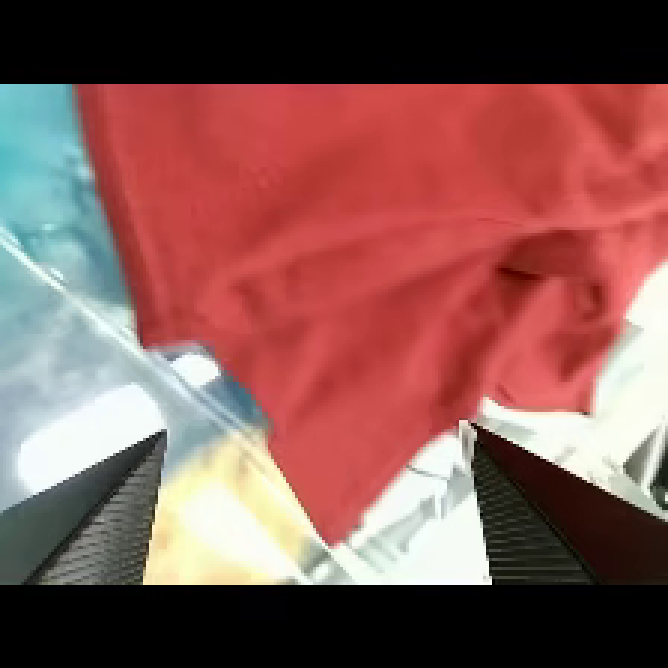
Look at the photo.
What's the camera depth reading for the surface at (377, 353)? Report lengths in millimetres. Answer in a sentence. The camera sees the surface at (377, 353) at a depth of 317 millimetres.
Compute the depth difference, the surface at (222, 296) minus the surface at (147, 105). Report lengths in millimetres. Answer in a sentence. Along the optical axis, the surface at (222, 296) is offset behind the surface at (147, 105) by 46 millimetres.
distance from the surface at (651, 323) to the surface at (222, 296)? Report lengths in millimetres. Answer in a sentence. The distance separating the surface at (651, 323) and the surface at (222, 296) is roughly 472 millimetres.
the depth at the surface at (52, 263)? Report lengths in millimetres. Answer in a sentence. The camera is separated from the surface at (52, 263) by 215 millimetres.
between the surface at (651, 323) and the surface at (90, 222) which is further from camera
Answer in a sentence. Comparing how far the surface at (651, 323) and the surface at (90, 222) are from the camera, the farther is the surface at (651, 323).
